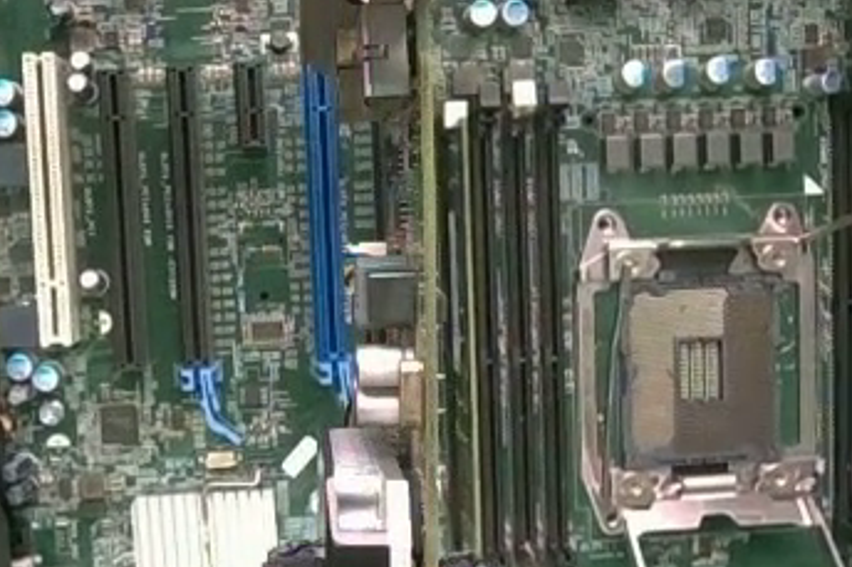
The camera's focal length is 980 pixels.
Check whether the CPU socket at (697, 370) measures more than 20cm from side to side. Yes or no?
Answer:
No.
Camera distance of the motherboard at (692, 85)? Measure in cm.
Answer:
Somewhere near 30.1cm.
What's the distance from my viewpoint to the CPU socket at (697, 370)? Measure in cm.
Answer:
The depth is 30.6cm.
